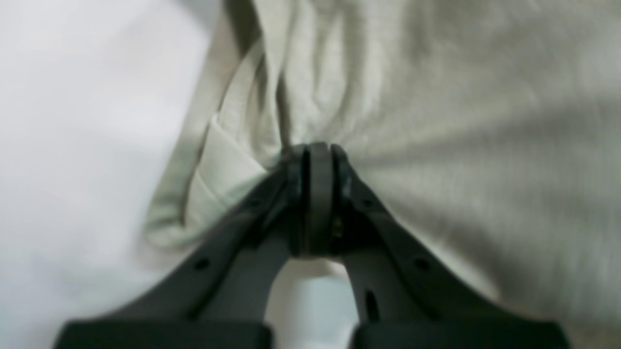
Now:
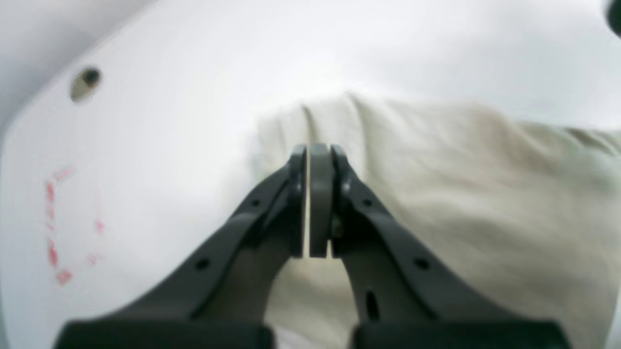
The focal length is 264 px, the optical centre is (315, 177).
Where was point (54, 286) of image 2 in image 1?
out of view
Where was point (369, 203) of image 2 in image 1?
on the gripper
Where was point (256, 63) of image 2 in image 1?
out of view
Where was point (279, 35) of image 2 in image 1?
out of view
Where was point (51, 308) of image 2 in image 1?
out of view
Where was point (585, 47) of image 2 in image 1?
out of view
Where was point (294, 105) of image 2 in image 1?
out of view
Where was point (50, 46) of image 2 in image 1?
out of view
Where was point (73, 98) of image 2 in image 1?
out of view
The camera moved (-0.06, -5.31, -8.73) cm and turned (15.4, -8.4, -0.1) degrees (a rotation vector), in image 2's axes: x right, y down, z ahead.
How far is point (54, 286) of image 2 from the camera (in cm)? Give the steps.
In image 1: out of view, so can't triangulate
Depth by eye ~ 29.5 cm
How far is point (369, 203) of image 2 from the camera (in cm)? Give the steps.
In image 1: it moves with the camera, so can't triangulate
Depth by eye ~ 8.6 cm
